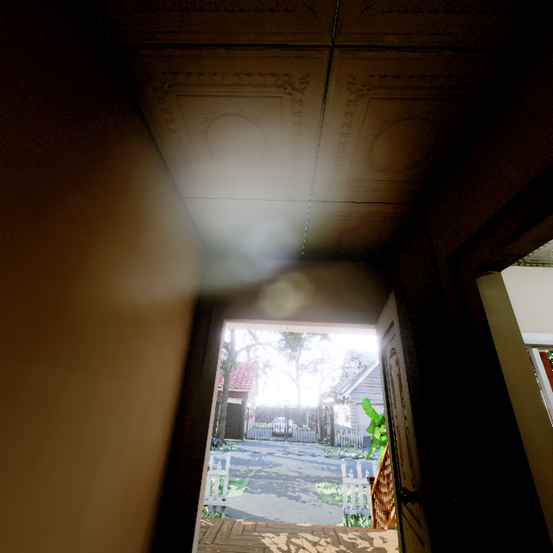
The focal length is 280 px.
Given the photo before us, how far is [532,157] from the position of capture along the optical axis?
3.85 ft

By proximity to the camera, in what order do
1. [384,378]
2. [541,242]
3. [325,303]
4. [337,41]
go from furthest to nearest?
[325,303]
[384,378]
[541,242]
[337,41]

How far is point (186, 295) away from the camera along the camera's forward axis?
2.34 metres

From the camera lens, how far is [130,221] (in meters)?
1.47

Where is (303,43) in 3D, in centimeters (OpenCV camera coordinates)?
(12, -102, 121)

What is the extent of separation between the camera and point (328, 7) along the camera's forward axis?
1.10 metres

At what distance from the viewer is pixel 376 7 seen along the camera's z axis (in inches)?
42.9

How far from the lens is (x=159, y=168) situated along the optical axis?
5.82 feet

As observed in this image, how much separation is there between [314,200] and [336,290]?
103 cm

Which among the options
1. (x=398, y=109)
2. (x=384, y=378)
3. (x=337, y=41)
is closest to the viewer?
(x=337, y=41)

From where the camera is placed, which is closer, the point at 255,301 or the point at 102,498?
the point at 102,498

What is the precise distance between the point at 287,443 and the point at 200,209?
22.0 m

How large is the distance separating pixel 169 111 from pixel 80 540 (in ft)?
6.83

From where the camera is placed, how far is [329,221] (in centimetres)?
233

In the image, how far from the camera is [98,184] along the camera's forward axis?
47.6 inches

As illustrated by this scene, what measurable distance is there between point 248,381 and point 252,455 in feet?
42.2

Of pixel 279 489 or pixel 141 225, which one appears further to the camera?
pixel 279 489

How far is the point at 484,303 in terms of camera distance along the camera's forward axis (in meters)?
1.48

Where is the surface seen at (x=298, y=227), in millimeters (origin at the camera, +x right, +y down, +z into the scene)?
(194, -430, 2434)

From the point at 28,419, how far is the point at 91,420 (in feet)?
1.13

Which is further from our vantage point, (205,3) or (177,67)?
(177,67)

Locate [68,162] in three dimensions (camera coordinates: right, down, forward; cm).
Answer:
(-79, -43, 104)

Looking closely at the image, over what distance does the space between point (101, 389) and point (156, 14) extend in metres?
1.65
